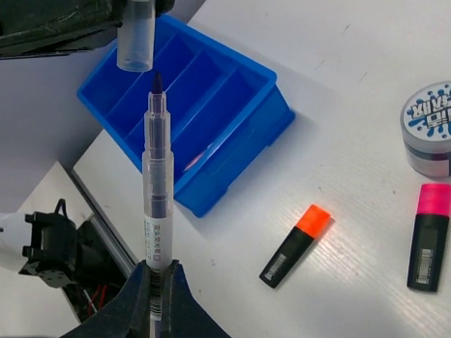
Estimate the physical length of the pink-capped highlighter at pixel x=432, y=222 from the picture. In real life, the pink-capped highlighter at pixel x=432, y=222 is about 10.4cm long.
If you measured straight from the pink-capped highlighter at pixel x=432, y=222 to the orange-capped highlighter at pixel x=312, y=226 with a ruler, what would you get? In the real scene, the pink-capped highlighter at pixel x=432, y=222 and the orange-capped highlighter at pixel x=312, y=226 are separated by 11.4cm, point to point.
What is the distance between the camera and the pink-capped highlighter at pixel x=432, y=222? The pink-capped highlighter at pixel x=432, y=222 lies at roughly 35.7cm from the camera.
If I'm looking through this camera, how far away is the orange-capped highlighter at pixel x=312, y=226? The estimated depth of the orange-capped highlighter at pixel x=312, y=226 from the camera is 42.6cm.
